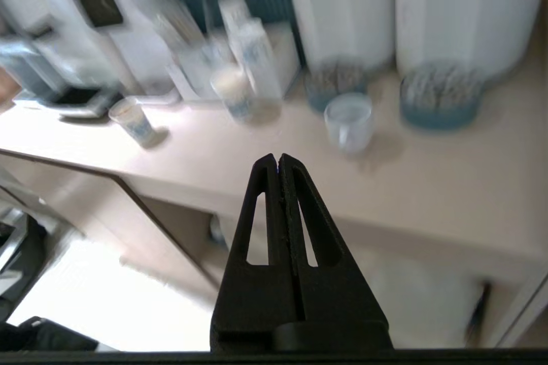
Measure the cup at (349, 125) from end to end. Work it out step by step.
Real size ≈ 10.1 cm
Endpoints: (345, 93), (353, 153)
Size in pixels = √((353 − 345)² + (153 − 93)²) = 61 px
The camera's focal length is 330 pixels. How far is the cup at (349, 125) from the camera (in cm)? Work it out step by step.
Distance from the camera = focal length × real size ÷ size in pixels = 330 × 10.1 ÷ 61 = 54.6 cm
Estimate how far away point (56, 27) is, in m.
0.895
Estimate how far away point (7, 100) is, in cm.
128.6
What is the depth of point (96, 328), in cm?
160.1
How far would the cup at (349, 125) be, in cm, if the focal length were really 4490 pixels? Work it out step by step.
Distance from the camera = focal length × real size ÷ size in pixels = 4490 × 10.1 ÷ 61 = 743.4 cm
